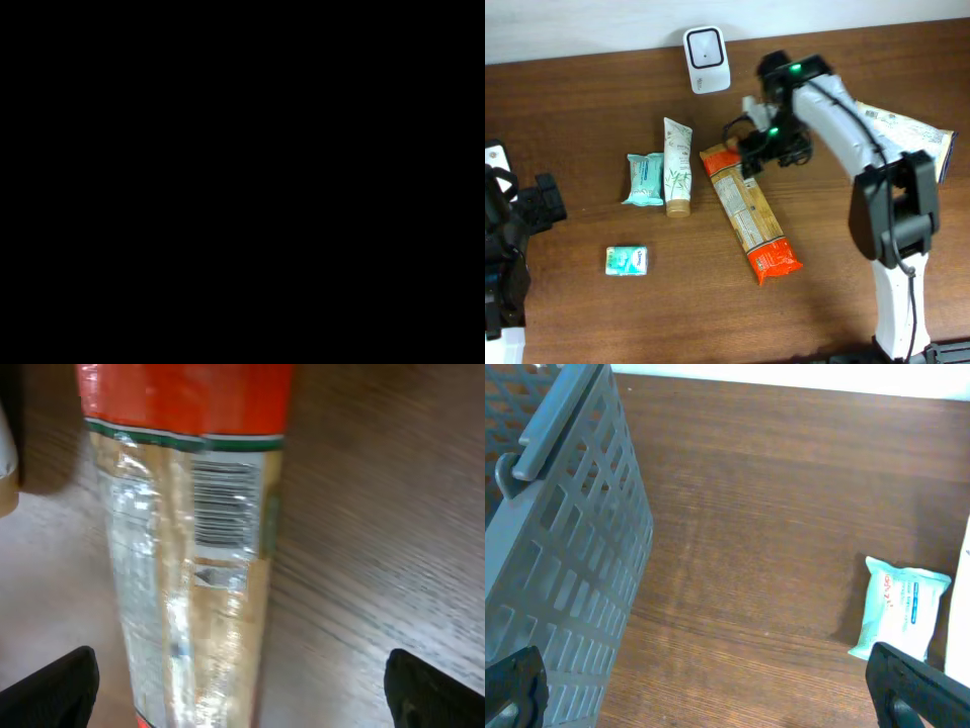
(1) How far forward along the gripper's pointing direction does the grey basket located at column 536, row 546 sit relative to the gripper's fingertips, in cm? Tell me briefly.
Solution: About 9.1 cm, forward only.
(2) The grey basket located at column 536, row 546, left or right of the fingertips, and how much, in cm? Tell me briefly.
Solution: Best guess: 9.5 cm to the left.
